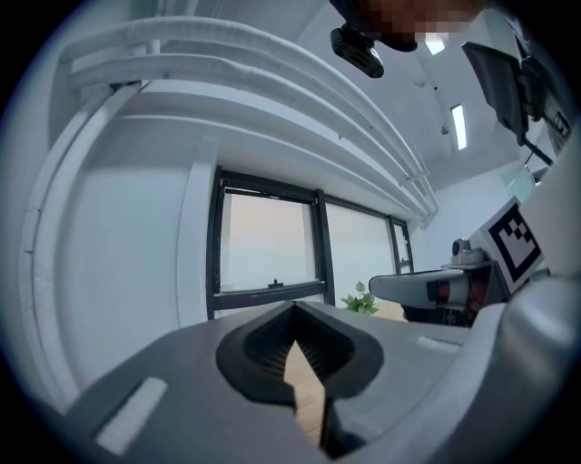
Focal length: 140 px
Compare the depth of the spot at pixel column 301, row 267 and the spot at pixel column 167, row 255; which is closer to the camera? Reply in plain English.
The spot at pixel column 167, row 255 is closer.
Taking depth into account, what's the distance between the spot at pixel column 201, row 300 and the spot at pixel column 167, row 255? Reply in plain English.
It comes to 23.2 cm.
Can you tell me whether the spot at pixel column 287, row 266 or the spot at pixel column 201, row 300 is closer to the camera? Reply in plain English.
The spot at pixel column 201, row 300, it seems.
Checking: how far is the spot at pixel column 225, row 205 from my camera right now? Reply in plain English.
That's 88.2 cm.
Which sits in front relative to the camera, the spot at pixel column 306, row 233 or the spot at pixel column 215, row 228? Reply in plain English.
The spot at pixel column 215, row 228 is closer to the camera.
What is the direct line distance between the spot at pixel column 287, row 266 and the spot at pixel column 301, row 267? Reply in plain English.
Roughly 13.1 cm.
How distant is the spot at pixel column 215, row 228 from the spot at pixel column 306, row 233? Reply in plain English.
Close to 70.9 cm.
